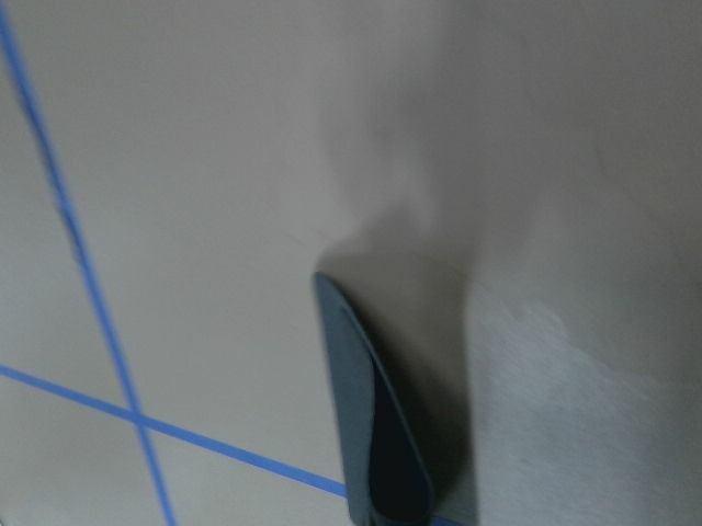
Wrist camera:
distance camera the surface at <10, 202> Close to 27.5 centimetres.
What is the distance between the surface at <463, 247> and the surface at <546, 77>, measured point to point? Estimated: 6.1 centimetres.
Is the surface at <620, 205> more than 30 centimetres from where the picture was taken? No.
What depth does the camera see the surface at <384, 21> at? Depth: 15.5 centimetres.
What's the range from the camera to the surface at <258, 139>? Its depth is about 19.3 centimetres.
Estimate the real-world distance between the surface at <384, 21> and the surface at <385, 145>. Around 3.9 centimetres.
